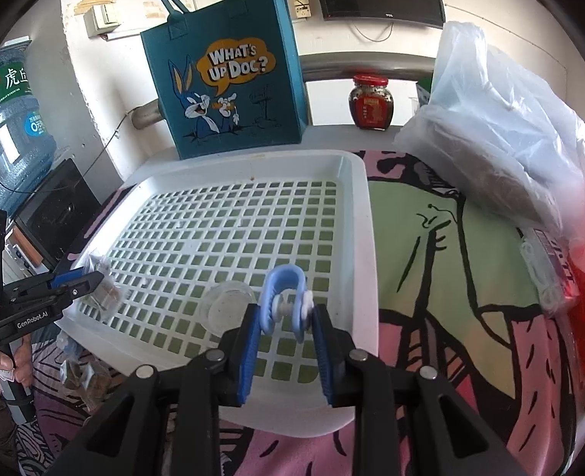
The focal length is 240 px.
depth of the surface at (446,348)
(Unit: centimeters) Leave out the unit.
11.7
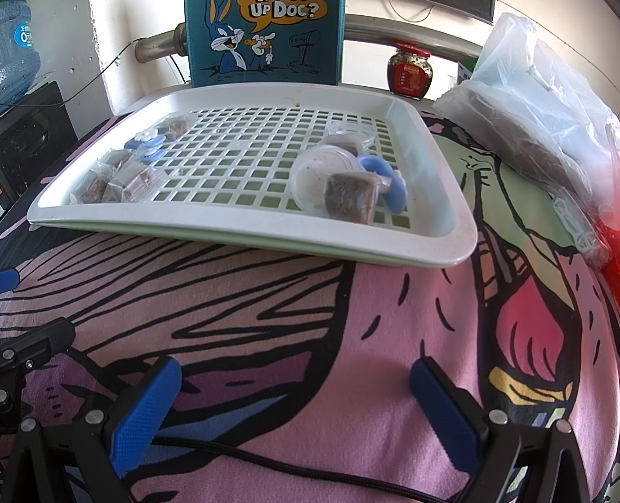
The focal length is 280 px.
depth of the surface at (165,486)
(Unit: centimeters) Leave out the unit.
6.7
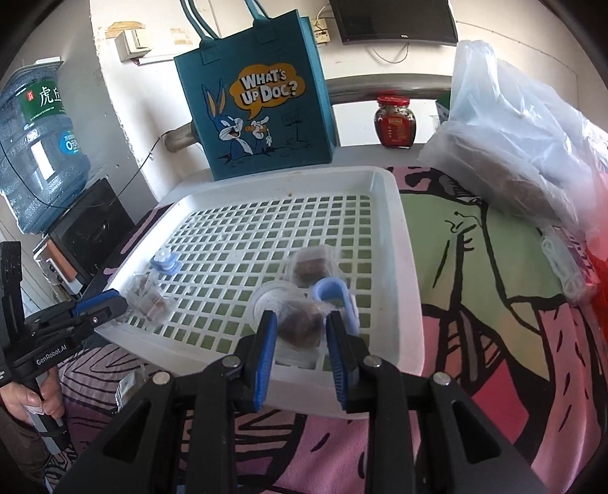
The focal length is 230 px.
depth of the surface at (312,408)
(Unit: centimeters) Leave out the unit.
9.2
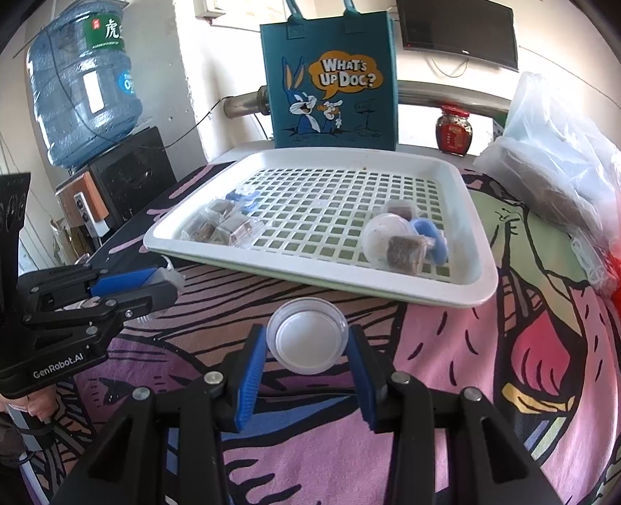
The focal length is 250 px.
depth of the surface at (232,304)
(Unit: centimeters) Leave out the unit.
18.4
